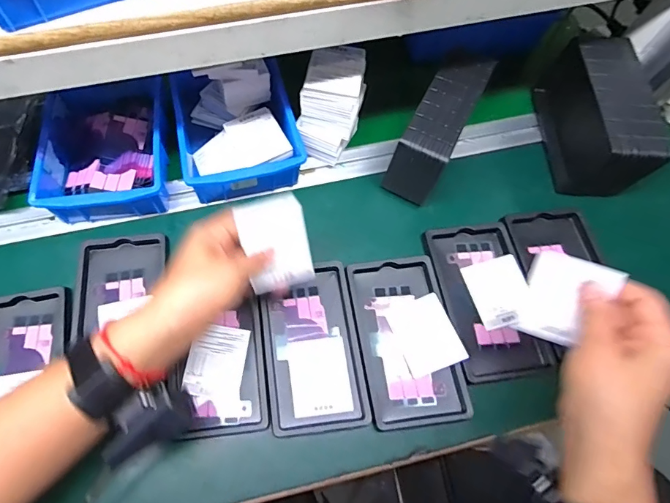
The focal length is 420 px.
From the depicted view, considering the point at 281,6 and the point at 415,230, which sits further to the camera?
the point at 415,230

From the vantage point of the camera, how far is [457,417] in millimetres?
434

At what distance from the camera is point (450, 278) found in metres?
0.48

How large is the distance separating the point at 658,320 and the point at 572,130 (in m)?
0.27

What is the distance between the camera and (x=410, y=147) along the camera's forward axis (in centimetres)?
43.1

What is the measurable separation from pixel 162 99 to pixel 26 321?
27.7 cm

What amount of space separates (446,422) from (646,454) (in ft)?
0.50

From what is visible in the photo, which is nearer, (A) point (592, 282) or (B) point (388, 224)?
(A) point (592, 282)

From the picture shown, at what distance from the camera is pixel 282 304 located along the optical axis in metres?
0.45

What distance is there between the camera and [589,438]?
339 mm

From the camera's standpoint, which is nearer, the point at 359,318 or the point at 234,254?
the point at 234,254

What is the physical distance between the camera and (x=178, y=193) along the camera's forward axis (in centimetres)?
48.8

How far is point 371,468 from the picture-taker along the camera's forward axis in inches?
16.46

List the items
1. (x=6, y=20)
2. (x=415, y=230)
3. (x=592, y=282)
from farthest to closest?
(x=415, y=230) → (x=592, y=282) → (x=6, y=20)

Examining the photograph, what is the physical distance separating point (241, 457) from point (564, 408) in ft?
0.89

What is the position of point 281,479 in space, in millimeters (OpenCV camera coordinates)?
(-52, 202, 402)

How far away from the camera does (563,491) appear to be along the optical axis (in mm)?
345

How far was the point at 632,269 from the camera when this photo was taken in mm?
630

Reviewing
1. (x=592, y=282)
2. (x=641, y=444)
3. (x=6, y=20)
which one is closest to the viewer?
(x=6, y=20)

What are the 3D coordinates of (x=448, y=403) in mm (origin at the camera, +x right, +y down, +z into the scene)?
(104, 141, 440)

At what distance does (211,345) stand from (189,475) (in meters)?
0.11

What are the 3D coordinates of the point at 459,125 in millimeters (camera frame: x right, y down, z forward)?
(126, -132, 449)

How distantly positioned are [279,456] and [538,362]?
10.58 inches
